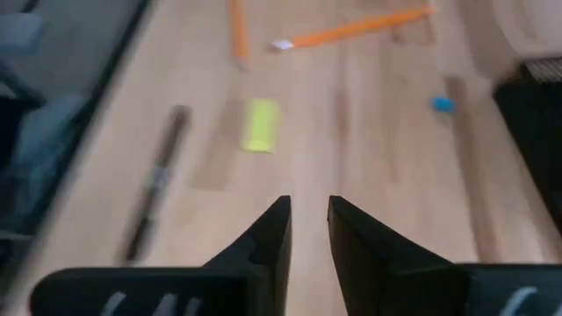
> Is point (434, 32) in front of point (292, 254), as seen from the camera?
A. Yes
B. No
B
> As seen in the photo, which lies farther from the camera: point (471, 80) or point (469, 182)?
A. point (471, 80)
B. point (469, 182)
A
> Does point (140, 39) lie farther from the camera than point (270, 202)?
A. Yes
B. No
A
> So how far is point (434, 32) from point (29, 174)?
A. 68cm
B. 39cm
B
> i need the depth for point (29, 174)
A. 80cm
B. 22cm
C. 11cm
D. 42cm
B
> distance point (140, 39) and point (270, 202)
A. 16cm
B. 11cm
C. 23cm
C
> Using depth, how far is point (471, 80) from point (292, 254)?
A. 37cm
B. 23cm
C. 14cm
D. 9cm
B
